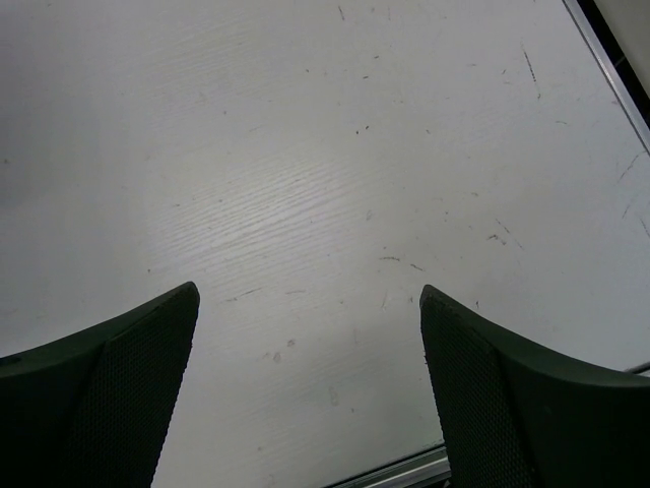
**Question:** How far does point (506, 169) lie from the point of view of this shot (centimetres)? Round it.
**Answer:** approximately 33cm

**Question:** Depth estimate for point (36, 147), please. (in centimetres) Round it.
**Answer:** approximately 35cm

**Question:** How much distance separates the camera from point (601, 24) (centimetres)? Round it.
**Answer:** approximately 35cm

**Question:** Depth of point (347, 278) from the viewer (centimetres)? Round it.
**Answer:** approximately 32cm

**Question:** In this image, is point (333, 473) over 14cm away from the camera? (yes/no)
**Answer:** yes

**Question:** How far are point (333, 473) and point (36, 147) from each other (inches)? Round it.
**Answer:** approximately 15in

